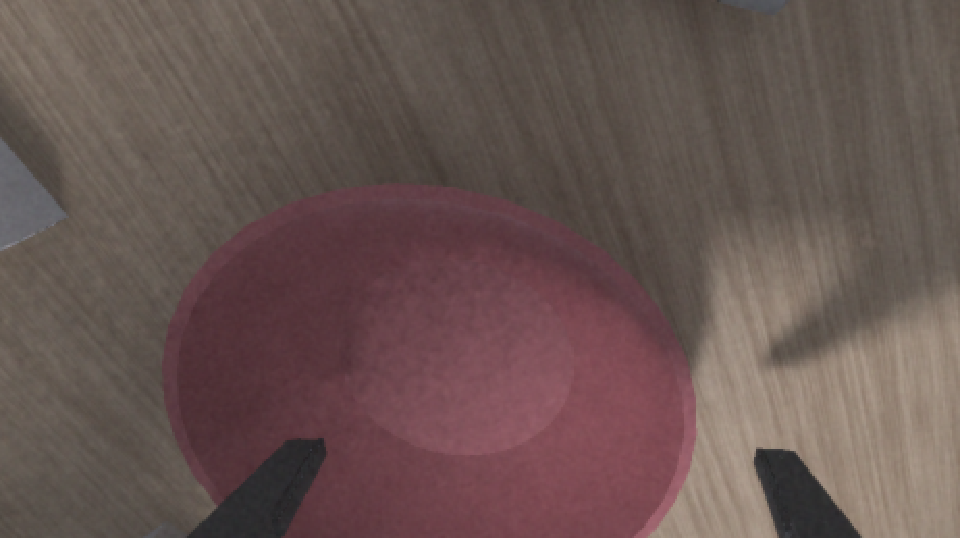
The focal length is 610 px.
How far left or right should I steer the arm to line up with the bowl @ column 435, row 393? Tell me briefly. 3.1 centimeters left, approximately.
Robot, how far forward along the approach axis is the bowl @ column 435, row 393 from your fingertips? Tell me briefly. About 2.2 centimeters, forward only.
tcp to the spot at column 902, row 422 along the approach axis, how far
Tell me briefly. Still 2.7 centimeters.
Up or down from the gripper's aim in the wrist cam: how far to the spot at column 144, row 237? Answer in a sentence. I'd say 4.6 centimeters up.
The spot at column 144, row 237 sits on which side of the fingers, left or right? Answer in a sentence. That's left.
